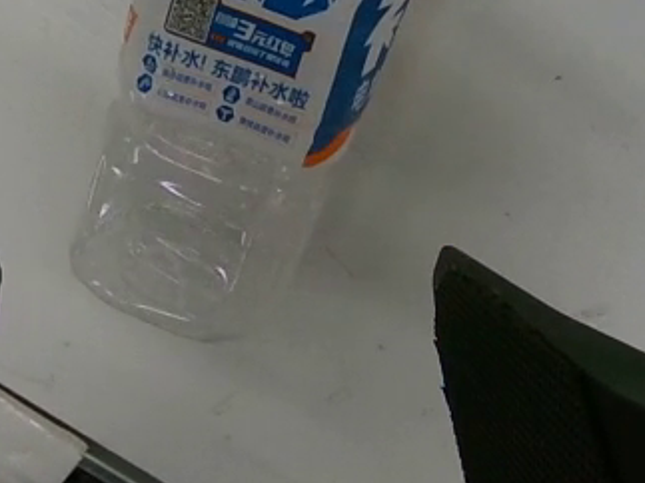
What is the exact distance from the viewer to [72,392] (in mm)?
328

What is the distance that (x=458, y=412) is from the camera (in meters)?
0.135

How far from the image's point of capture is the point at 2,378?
0.330 m

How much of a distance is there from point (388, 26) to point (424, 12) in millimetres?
53

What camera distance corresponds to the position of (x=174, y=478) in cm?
34.6

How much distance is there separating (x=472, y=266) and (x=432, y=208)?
0.127 metres

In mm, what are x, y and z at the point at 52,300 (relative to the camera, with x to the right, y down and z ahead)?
(-107, 23, 304)

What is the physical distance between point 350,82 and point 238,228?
0.168 feet

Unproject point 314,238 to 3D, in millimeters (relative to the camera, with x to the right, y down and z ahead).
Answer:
(-3, -1, 273)

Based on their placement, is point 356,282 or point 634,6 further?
point 356,282

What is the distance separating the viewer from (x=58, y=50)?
248 millimetres

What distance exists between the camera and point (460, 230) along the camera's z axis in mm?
264

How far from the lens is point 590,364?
0.093 m

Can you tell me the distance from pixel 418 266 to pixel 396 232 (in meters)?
0.015

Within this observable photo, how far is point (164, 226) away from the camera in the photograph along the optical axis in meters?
0.209

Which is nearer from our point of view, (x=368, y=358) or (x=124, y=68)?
(x=124, y=68)

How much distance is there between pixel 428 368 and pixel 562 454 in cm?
20.5

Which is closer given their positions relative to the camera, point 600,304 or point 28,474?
point 600,304

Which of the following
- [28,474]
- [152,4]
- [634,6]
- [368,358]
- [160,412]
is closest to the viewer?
[152,4]

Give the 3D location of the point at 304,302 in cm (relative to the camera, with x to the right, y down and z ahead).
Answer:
(-0.7, 2.2, 28.8)

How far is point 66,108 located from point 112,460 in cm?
17.0

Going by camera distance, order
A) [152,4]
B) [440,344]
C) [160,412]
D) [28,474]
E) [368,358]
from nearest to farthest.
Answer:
[440,344]
[152,4]
[368,358]
[160,412]
[28,474]

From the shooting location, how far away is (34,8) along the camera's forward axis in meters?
0.241
